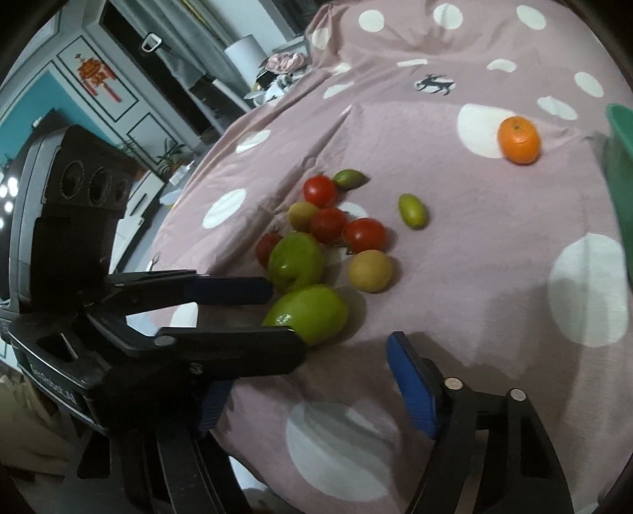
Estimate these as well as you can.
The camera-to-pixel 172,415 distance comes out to 6cm.
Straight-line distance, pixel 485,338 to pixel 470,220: 8cm.
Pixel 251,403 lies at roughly 14cm from the camera.
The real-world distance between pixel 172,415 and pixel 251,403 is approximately 9cm.
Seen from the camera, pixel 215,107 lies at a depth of 108cm.
